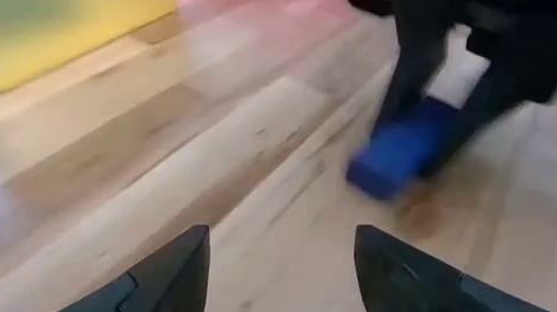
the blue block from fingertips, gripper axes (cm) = 5.0 to the right, 0.4 up, 6.4 forward
